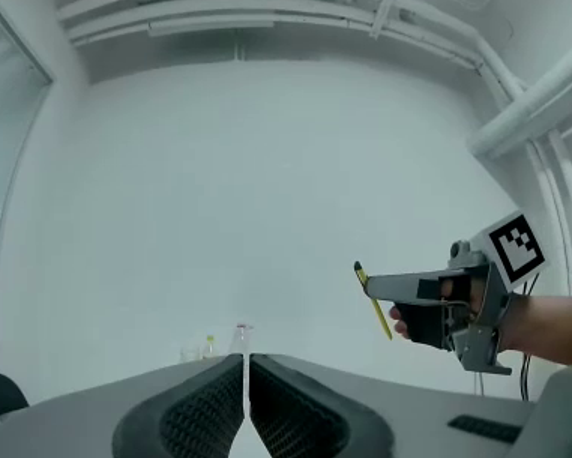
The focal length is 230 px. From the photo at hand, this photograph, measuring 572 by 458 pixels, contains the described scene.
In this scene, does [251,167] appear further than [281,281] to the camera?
Yes

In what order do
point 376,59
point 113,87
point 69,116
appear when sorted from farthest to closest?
point 376,59, point 113,87, point 69,116

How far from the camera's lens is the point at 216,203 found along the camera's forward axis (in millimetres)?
1019

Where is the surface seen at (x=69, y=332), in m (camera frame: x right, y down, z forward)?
(-1.011, 0.493, 0.712)

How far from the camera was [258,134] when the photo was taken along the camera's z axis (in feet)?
3.834

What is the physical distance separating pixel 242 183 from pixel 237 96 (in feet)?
1.970

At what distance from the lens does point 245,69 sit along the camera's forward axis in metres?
1.317

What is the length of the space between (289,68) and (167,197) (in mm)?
1172

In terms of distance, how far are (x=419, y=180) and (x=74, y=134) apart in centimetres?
212.8

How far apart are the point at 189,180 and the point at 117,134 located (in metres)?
0.596

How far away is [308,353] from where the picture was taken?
2.931 ft

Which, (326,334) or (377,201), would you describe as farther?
(377,201)

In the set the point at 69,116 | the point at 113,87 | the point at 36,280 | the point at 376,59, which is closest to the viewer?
the point at 36,280

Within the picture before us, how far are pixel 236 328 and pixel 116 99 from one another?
1582mm

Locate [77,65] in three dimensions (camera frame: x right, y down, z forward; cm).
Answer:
(-135.2, -117.7, 96.2)

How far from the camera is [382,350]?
94.6cm

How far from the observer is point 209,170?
3.490 feet

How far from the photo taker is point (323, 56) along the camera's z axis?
146.9 centimetres

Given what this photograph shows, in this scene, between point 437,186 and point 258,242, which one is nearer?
point 258,242

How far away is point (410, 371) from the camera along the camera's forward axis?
0.937m

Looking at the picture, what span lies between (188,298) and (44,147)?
119.9 centimetres

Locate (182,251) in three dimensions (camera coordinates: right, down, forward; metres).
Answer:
(-0.456, 0.098, 0.927)

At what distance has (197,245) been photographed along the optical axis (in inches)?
37.29
